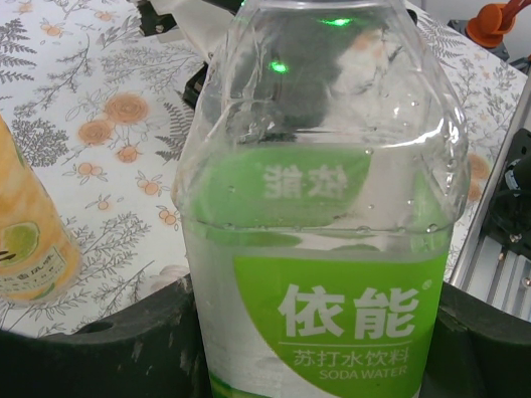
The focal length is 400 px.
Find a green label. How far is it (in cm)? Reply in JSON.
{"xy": [349, 324], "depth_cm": 7.3}
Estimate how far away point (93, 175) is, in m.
0.355
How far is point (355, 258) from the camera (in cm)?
6.8
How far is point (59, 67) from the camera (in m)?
0.402
